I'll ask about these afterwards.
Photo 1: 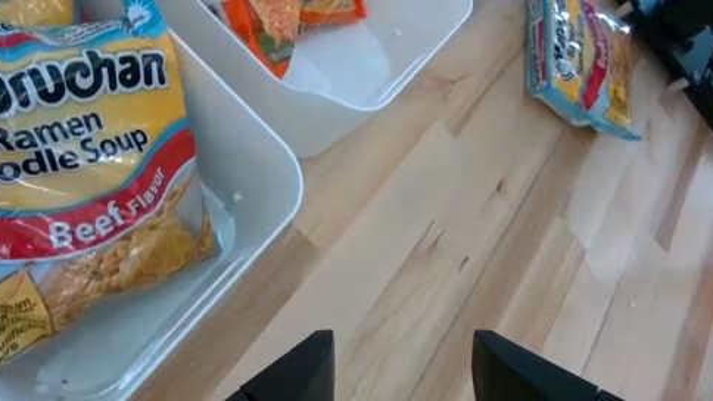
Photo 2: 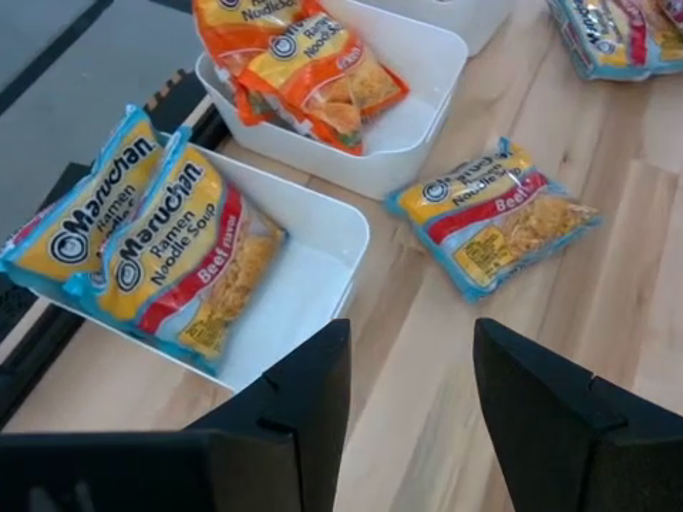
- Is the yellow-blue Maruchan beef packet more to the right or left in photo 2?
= left
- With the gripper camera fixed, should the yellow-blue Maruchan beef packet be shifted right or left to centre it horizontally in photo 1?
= left
